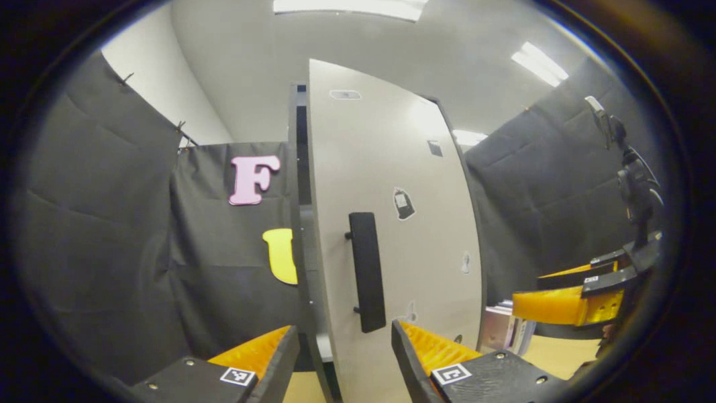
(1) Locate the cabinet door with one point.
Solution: (392, 250)
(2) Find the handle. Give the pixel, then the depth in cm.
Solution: (365, 271), 24.2 centimetres
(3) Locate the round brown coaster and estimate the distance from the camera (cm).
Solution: Not in view.
